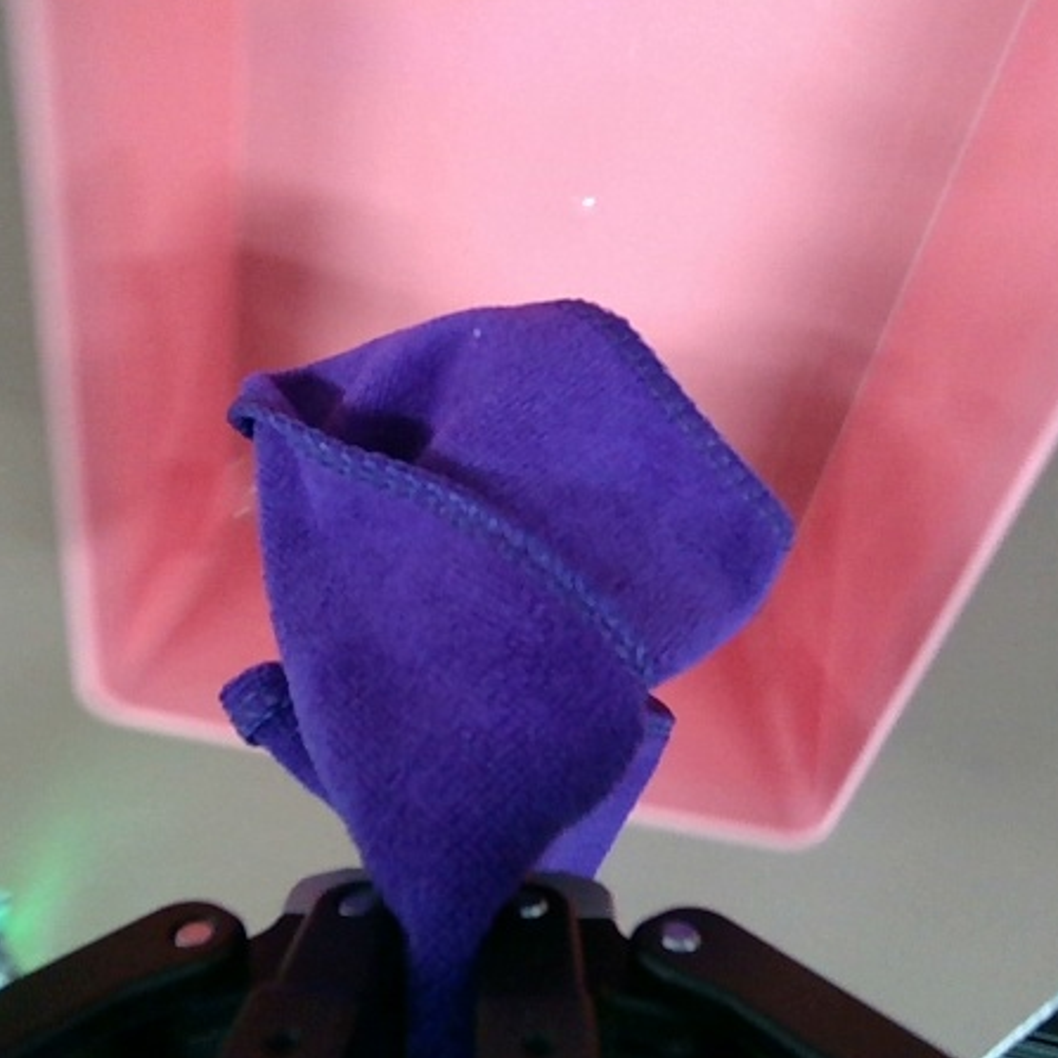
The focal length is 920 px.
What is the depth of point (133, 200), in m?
0.23
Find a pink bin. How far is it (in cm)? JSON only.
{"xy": [881, 173], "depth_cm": 28.4}
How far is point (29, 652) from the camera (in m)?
0.41
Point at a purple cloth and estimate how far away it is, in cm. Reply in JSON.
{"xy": [512, 533], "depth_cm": 13.3}
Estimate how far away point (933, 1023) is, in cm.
53.6
